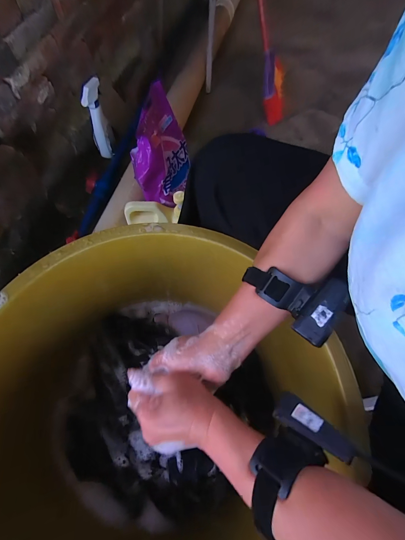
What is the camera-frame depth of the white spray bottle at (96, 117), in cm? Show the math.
Opposite edges: (89, 80), (108, 158)
Actual size across the view ≈ 25.3 cm
Size in the image = √((108 − 89)² + (158 − 80)²) = 80 px
Focal length ≈ 240 px
Distance from the camera = focal length × actual size / size in the image = 240 × 25.3 / 80 = 75.9 cm
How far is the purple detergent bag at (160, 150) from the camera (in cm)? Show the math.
Opposite edges: (149, 87), (173, 205)
Actual size across the view ≈ 32.2 cm
Size in the image = √((173 − 149)² + (205 − 87)²) = 120 px
Distance from the camera = focal length × actual size / size in the image = 240 × 32.2 / 120 = 64.4 cm
